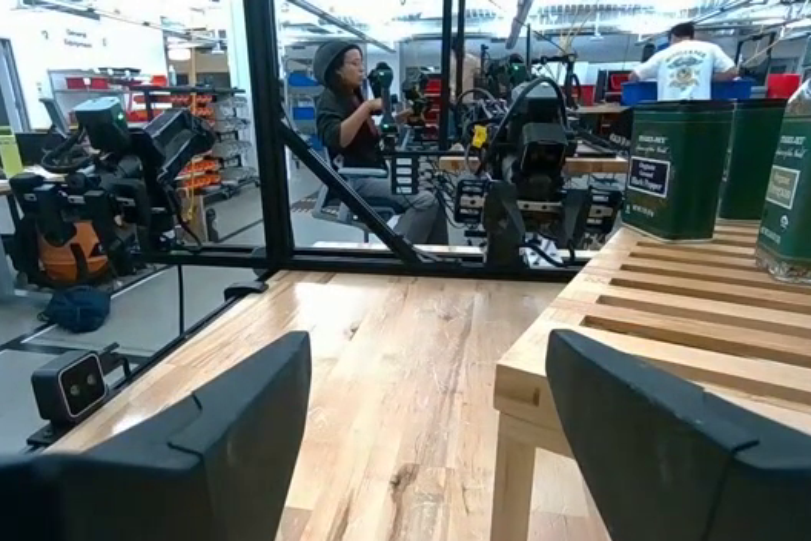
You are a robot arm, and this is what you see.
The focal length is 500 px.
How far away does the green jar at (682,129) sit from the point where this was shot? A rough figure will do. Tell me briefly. Maybe 28cm.
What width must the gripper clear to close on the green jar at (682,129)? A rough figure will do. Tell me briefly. My estimate is 5cm.
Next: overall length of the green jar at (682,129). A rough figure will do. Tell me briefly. around 8cm
